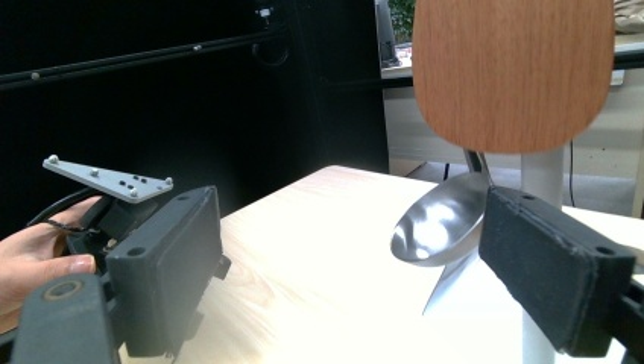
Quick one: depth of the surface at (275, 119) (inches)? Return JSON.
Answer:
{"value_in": 64.0}
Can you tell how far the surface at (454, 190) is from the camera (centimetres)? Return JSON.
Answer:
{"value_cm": 20.0}
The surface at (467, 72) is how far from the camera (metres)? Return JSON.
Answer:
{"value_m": 0.140}
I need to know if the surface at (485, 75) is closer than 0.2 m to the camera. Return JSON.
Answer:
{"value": true}
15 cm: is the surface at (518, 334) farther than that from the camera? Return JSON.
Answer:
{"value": true}
